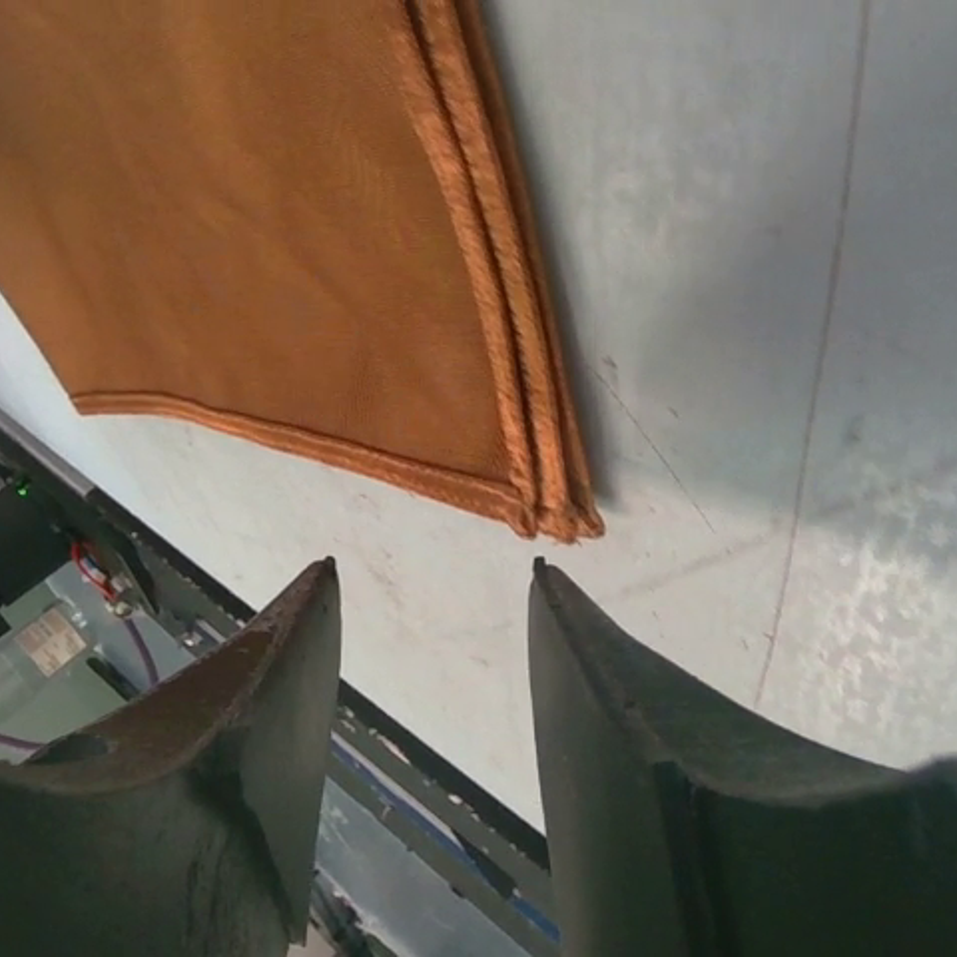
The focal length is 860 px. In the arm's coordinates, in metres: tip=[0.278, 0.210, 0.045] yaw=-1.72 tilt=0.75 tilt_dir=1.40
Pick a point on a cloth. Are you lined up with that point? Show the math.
Cloth: at (220, 170)
Spot straight below the gripper: (527, 490)
Error right in the image ≈ -0.086 m
Error up in the image ≈ 0.029 m
Image right, in the arm's axes = (cos(yaw), sin(yaw)) = (cos(-1.72), sin(-1.72)) = (-0.149, -0.989)
Image up, in the arm's axes = (-sin(yaw), cos(yaw)) = (0.989, -0.149)
Move = error right * image right + error up * image up = -0.086 * (-0.149, -0.989) + 0.029 * (0.989, -0.149) = (0.041, 0.081) m
Target = tip + move = (0.278, 0.210) + (0.041, 0.081) = (0.319, 0.291) m
Length of the move = sqrt(0.041^2 + 0.081^2) = 0.091 m
Lined up (within 0.02 m)? 0.091 >= 0.02, so no
